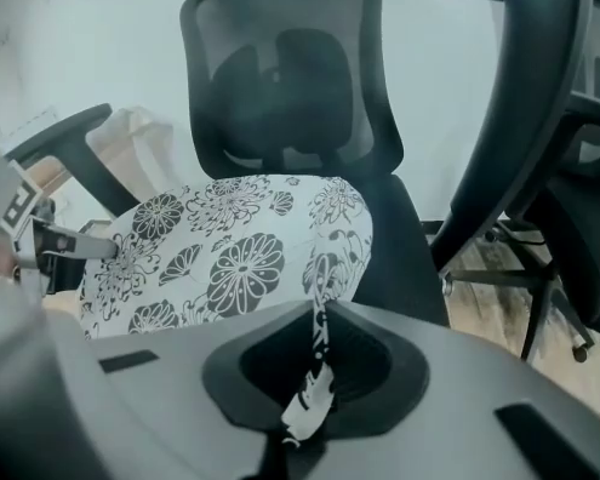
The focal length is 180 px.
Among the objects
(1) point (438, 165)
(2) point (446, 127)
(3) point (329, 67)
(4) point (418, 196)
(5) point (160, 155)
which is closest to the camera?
(3) point (329, 67)

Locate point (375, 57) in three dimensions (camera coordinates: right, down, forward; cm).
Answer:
(11.7, -30.2, 20.0)

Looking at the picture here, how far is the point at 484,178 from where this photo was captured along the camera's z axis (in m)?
0.107

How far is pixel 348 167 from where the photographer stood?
1.130 ft

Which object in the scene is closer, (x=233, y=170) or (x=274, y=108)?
(x=274, y=108)

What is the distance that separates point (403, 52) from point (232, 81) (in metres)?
0.427

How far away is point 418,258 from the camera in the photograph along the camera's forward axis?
16.8 centimetres

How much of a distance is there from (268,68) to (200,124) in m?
0.212

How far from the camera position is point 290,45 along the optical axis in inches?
9.09

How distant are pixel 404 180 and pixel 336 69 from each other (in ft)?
1.459

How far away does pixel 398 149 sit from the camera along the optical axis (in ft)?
0.937

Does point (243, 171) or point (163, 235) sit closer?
point (163, 235)

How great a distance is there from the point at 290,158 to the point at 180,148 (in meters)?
0.622

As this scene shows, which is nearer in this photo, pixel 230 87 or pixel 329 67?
pixel 329 67

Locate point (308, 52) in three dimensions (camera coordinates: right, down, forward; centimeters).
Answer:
(0.4, -33.3, 23.0)

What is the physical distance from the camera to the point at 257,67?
10.66 inches

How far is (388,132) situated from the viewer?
0.269m

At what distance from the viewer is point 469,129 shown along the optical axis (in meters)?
0.348

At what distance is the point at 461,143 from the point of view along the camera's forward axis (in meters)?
0.390

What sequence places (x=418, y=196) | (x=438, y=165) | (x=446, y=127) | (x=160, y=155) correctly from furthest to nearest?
1. (x=160, y=155)
2. (x=418, y=196)
3. (x=438, y=165)
4. (x=446, y=127)

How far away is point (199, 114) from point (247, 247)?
38.4 cm

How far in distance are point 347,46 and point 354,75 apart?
57 millimetres

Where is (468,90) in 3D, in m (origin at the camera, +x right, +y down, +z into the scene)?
(0.454, -0.401, 0.272)
